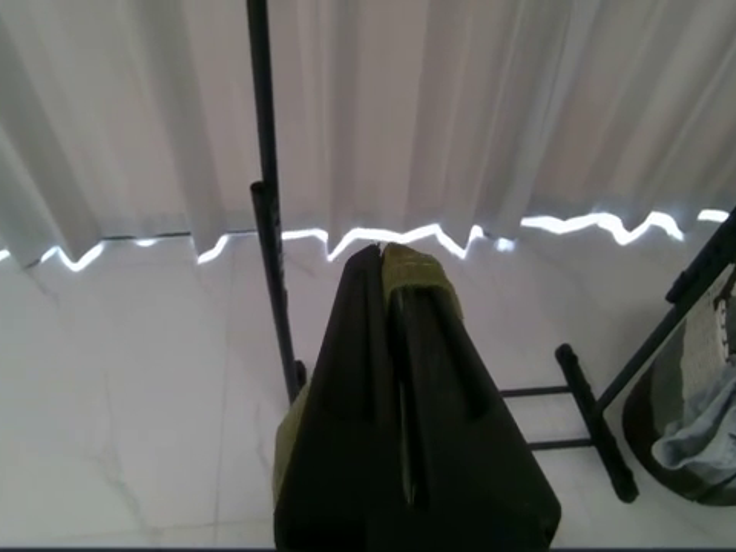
How far off is the point at (74, 170) from whoever took this picture?
Options: 1.35m | 2.82m | 0.65m
Answer: 1.35m
How far off is the point at (220, 400) from whoever took this picture?
Options: 0.59m | 2.54m | 5.28m | 1.22m
Answer: 1.22m
How far off is the point at (54, 385) from whoever took this picture?
Options: 1.21m | 2.59m
Answer: 1.21m
How far off is the point at (301, 308) from whoever took this picture?
Options: 1.43m | 0.41m | 0.77m | 2.65m
Answer: 1.43m
How far off is the point at (19, 109) from whoever took this picture?
Options: 2.13m | 1.17m
Answer: 1.17m
How far off is the point at (499, 322) from whoever took this picture?
Options: 5.08m | 2.70m | 1.44m | 9.55m
Answer: 1.44m
Estimate depth: the point at (410, 74).
Options: 1.80m | 1.24m | 2.61m
Answer: 1.24m
I need the actual distance from the point at (220, 400) to the point at (499, 322), not the on-screen one.
Options: 2.86m | 5.45m | 1.50m | 0.79m
Answer: 0.79m
